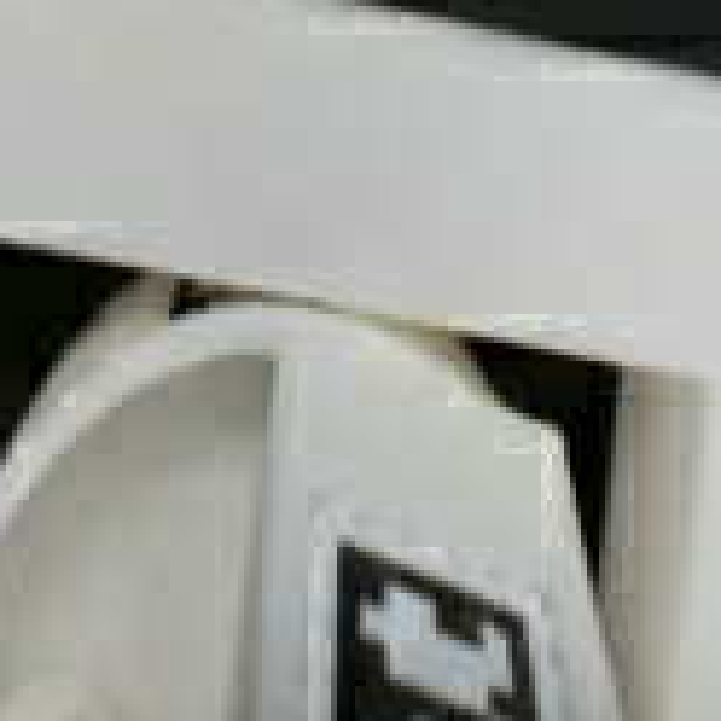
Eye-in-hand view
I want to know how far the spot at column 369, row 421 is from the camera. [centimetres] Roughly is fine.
The camera is 10 cm from the spot at column 369, row 421.
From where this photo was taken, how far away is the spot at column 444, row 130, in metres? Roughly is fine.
0.11 m.
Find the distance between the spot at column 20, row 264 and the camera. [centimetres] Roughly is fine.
14 cm.
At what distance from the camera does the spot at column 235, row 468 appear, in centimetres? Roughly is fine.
That's 13 cm.
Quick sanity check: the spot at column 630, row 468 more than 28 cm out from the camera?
no
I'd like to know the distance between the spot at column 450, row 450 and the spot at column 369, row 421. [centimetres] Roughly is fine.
1 cm
